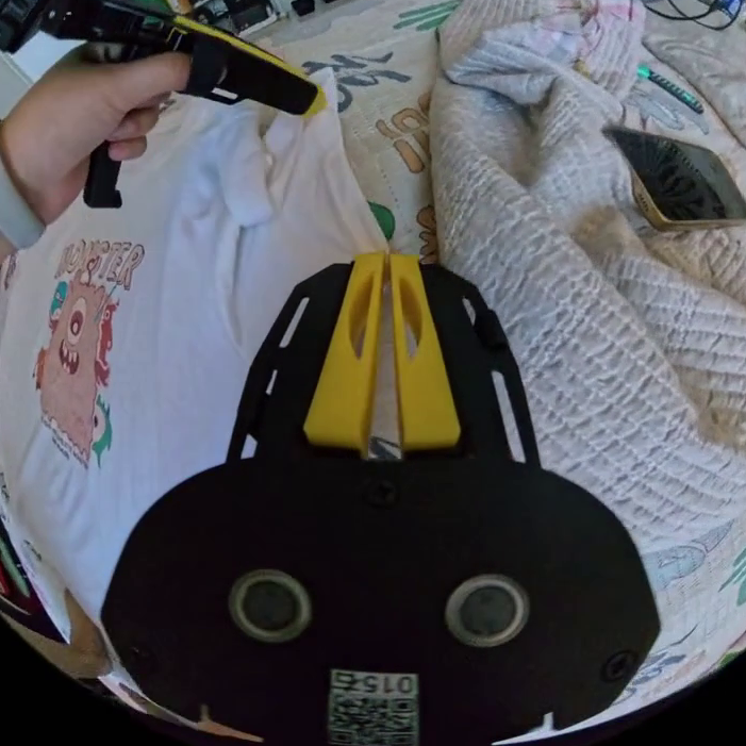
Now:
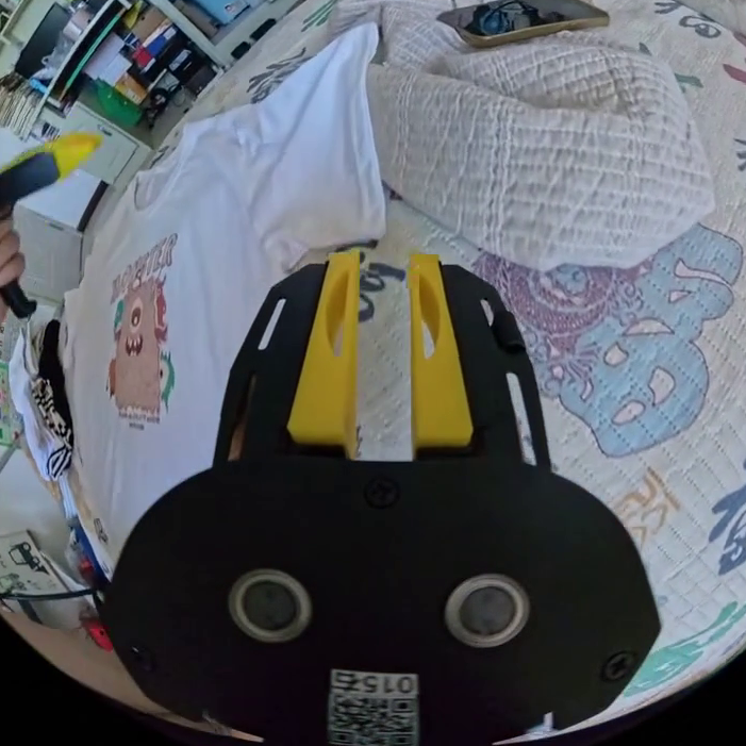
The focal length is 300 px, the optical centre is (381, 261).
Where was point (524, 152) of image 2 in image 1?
[658, 472]
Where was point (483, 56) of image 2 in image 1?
[672, 278]
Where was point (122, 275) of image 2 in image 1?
[75, 248]
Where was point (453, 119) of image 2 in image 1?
[618, 394]
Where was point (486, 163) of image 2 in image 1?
[616, 462]
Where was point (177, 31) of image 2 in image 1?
out of view
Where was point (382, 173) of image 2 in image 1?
hidden
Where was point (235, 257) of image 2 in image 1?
[214, 346]
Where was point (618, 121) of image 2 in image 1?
[740, 459]
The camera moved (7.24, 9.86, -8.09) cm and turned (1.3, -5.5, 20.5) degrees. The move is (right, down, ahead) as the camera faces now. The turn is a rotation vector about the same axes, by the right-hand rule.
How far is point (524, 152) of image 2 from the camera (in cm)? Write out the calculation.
Same point in image 1: (658, 472)
Lens distortion: too large to triangulate
Depth by eye: about 14.0 cm
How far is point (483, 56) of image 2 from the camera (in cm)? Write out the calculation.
Same point in image 1: (672, 278)
Lens distortion: too large to triangulate
Depth by eye: about 17.0 cm
